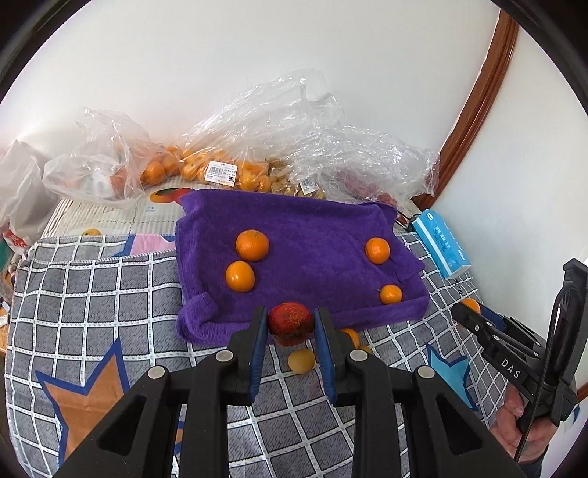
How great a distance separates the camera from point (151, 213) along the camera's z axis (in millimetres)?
284

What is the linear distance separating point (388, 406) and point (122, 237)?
32.4 cm

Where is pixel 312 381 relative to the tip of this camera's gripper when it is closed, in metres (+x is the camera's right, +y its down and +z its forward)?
(0.025, 0.095, 0.077)

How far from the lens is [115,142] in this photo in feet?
0.585

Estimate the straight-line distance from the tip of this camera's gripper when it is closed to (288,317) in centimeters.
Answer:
2.0

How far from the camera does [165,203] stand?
30.5 centimetres

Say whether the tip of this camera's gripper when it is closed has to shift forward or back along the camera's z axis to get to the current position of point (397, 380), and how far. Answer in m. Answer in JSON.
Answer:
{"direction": "back", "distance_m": 0.066}

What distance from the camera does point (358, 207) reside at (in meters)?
0.399

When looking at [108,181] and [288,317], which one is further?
[108,181]

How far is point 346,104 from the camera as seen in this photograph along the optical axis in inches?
15.61

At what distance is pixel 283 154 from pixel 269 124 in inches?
2.52

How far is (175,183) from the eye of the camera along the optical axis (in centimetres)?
34.7

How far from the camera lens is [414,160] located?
1.081ft

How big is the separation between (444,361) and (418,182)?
0.429 metres

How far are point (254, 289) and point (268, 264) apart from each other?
0.149 ft

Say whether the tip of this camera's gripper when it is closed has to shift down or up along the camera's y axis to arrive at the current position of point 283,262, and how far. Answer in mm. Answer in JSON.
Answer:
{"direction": "up", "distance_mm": 25}

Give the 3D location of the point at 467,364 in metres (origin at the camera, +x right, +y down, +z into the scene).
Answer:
(0.296, 0.180, 0.255)

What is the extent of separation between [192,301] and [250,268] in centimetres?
7.8

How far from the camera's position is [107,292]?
0.192 meters

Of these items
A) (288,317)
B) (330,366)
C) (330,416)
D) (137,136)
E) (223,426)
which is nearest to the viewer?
(223,426)

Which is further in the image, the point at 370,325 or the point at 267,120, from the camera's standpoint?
the point at 267,120

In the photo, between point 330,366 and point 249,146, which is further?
point 249,146

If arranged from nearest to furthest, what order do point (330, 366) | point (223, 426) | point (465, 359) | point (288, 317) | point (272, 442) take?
point (223, 426) → point (330, 366) → point (288, 317) → point (272, 442) → point (465, 359)

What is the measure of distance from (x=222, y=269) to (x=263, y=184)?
19.2 cm

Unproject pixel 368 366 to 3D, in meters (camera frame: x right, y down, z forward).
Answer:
(0.028, 0.038, 0.068)

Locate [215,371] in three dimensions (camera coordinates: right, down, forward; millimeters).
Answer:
(-25, 39, 66)

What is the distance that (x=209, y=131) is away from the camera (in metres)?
0.318
